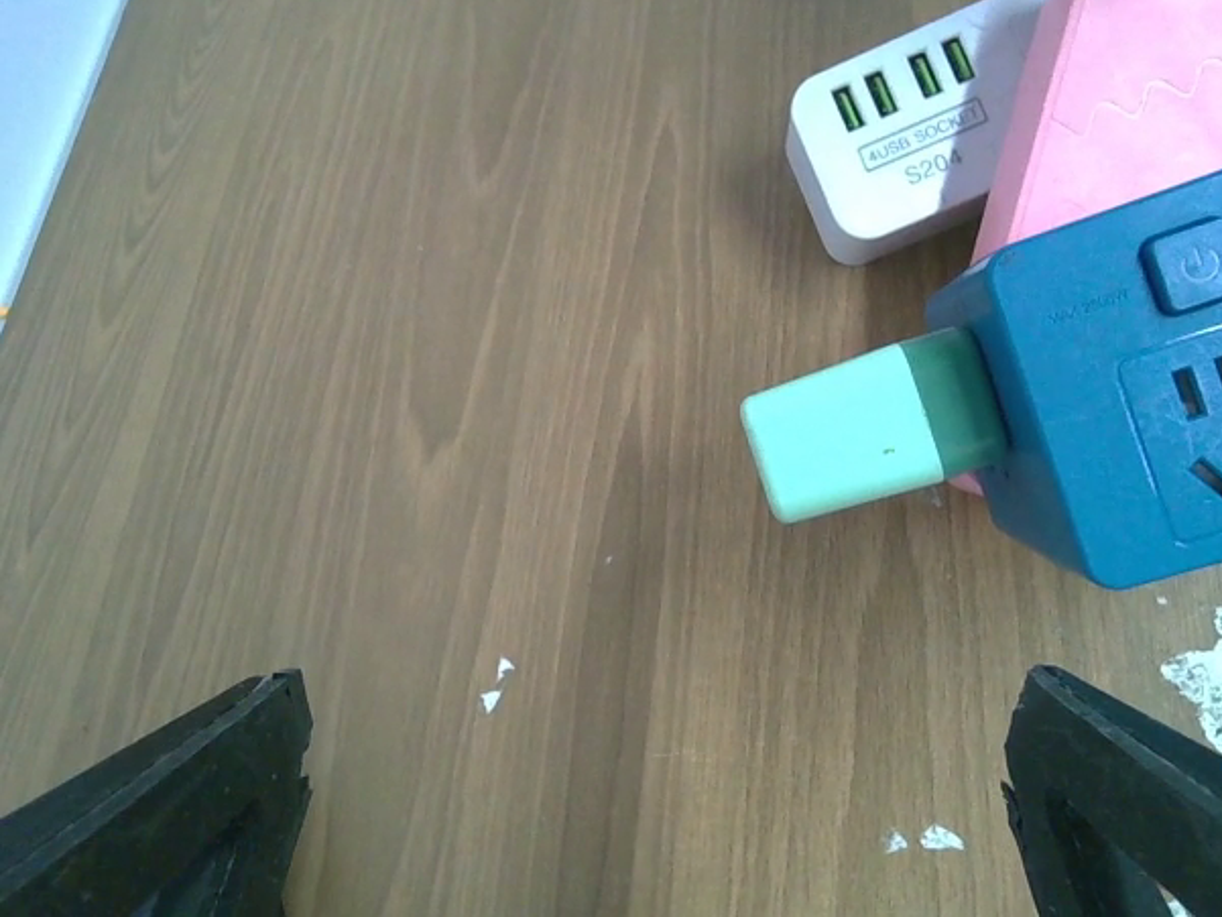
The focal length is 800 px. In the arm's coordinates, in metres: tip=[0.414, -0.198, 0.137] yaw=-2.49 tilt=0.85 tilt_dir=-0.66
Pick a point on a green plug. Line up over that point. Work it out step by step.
Green plug: at (897, 419)
Where the gripper would land: (790, 734)
Gap right in the picture ≈ 0.033 m
Gap up in the picture ≈ 0.052 m
Picture right, in the arm's axes = (cos(yaw), sin(yaw)) = (cos(-2.49), sin(-2.49)) = (-0.795, -0.606)
Picture up, in the arm's axes = (-sin(yaw), cos(yaw)) = (0.606, -0.795)
Move = gap right × picture right + gap up × picture up = 0.033 × (-0.795, -0.606) + 0.052 × (0.606, -0.795) = (0.005, -0.061) m
Goal = tip + move = (0.414, -0.198) + (0.005, -0.061) = (0.419, -0.259) m
Length of the move = √(0.005² + (-0.061)²) = 0.061 m
Lined up before moving (within 0.02 m)? 0.061 ≥ 0.02, so no
